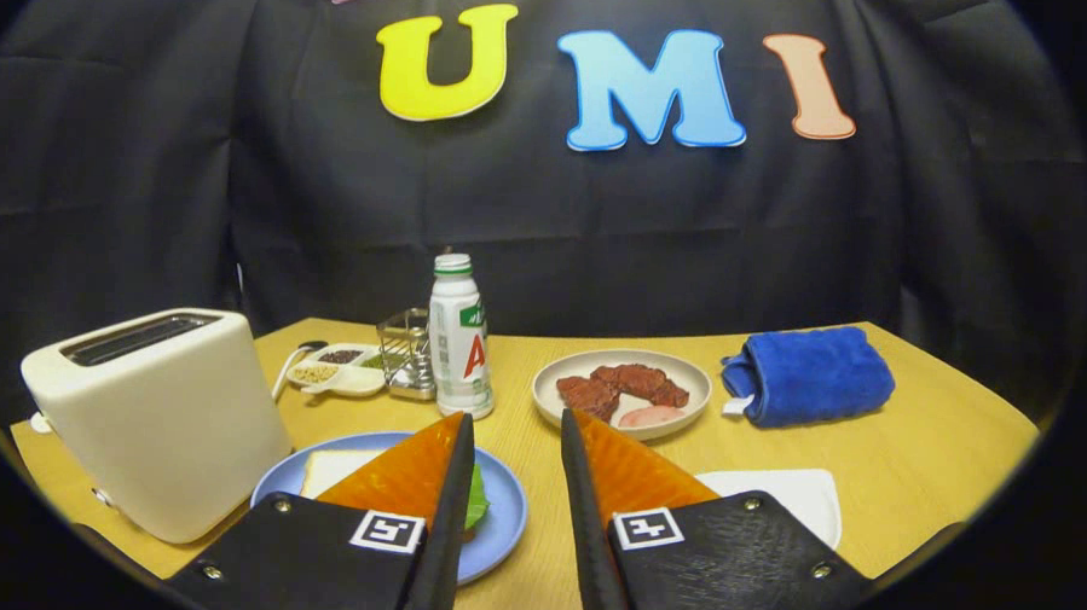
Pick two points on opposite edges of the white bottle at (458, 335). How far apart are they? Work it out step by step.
Real size ~ 6.2 cm
Edges: (428, 339), (487, 333)
Size in pixels = sqrt((487 - 428)**2 + (339 - 333)**2) = 59 px
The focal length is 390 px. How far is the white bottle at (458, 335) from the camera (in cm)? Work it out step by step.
Distance from the camera = focal length * real size / size in pixels = 390 * 6.2 / 59 = 41.0 cm
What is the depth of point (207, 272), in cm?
71.5
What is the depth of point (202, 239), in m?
0.70
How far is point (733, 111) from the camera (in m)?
0.60
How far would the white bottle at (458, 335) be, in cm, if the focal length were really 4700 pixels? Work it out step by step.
Distance from the camera = focal length * real size / size in pixels = 4700 * 6.2 / 59 = 493.9 cm
